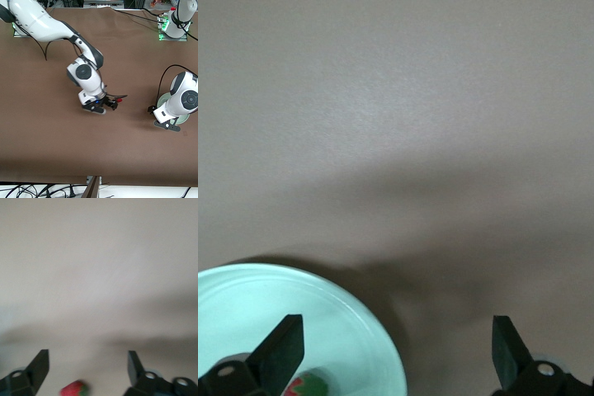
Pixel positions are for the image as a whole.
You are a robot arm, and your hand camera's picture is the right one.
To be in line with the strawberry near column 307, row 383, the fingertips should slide 7 cm to the left.
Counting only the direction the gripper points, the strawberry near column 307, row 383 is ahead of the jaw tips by 6 cm.
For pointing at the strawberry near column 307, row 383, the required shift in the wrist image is down.
